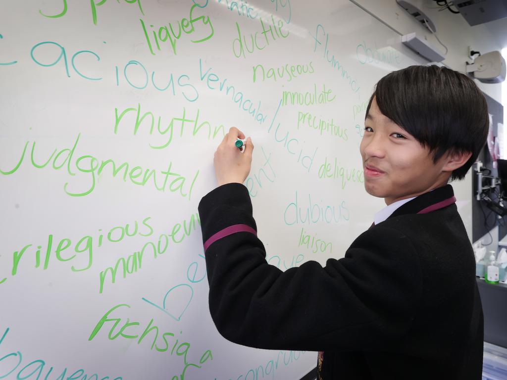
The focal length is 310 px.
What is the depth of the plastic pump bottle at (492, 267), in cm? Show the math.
Edges: (492, 251), (492, 283)
Actual size ≈ 16.8 cm
Size in the image = 283 − 251 = 32 px
Distance from the camera = focal length × actual size ÷ size in the image = 310 × 16.8 ÷ 32 = 162.8 cm
